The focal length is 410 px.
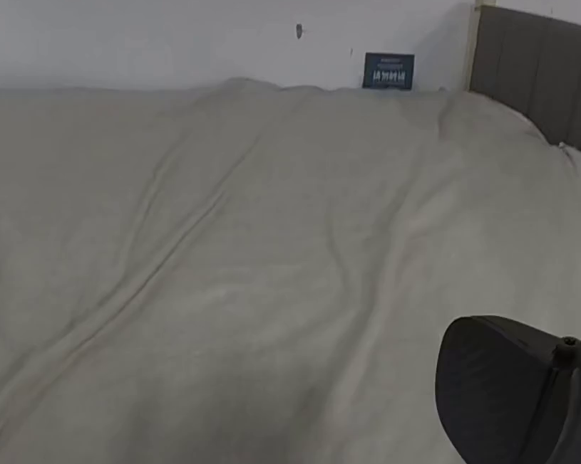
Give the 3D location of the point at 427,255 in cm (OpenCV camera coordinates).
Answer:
(18.1, 3.8, 53.0)

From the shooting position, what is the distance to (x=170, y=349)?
1.252ft

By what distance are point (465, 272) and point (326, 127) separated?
1.583ft

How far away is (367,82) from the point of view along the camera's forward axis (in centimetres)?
123.2

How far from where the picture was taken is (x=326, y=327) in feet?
1.410

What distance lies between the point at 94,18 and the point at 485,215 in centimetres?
111.3

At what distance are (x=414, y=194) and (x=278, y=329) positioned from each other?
1.119 feet

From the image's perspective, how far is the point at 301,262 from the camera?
1.657 feet

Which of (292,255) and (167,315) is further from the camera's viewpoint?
(292,255)

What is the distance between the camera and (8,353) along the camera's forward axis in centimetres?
32.6

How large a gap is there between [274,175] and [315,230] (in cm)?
15.5

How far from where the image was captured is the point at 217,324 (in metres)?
0.416

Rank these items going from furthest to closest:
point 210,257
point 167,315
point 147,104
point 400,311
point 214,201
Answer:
point 147,104 > point 214,201 > point 210,257 > point 400,311 > point 167,315

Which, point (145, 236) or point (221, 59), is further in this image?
point (221, 59)

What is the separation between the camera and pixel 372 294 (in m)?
0.472

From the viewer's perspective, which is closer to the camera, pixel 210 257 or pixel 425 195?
pixel 210 257

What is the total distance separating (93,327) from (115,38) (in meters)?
0.964

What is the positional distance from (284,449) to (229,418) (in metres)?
0.053

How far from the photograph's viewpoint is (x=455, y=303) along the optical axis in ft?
1.527

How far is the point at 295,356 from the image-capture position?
39.7 cm

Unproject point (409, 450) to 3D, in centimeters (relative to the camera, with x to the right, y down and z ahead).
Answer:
(10.7, 19.2, 32.0)

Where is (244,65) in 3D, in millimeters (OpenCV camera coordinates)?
(-131, -496, 1129)

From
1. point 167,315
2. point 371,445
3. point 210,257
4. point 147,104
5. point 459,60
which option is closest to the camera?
point 371,445
